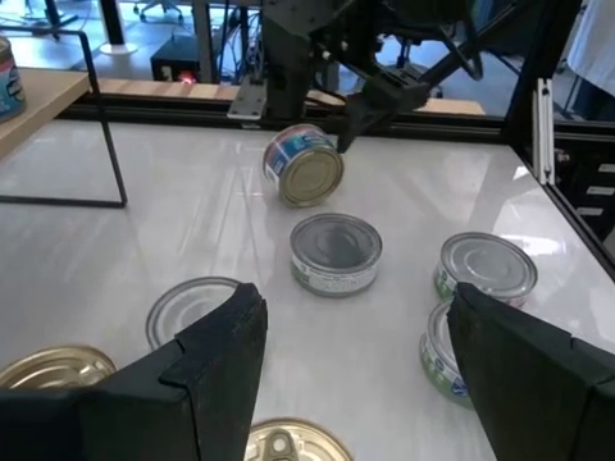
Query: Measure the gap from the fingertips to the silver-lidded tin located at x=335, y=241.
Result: approximately 28.0 centimeters
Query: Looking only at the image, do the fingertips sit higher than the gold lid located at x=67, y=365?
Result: yes
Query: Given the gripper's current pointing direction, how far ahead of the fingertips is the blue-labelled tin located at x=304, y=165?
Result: approximately 34.3 centimeters
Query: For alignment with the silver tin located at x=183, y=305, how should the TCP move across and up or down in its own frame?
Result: left by 11.4 centimeters / down by 10.4 centimeters
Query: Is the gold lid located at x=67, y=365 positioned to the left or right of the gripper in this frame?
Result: left
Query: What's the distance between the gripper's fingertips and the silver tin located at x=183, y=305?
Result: approximately 24.0 centimeters
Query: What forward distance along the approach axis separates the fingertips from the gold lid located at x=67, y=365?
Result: approximately 11.9 centimeters
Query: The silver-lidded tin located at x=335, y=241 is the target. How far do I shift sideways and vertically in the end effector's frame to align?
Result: right by 0.5 centimeters / down by 8.3 centimeters
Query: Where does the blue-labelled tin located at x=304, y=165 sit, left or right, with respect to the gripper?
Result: left
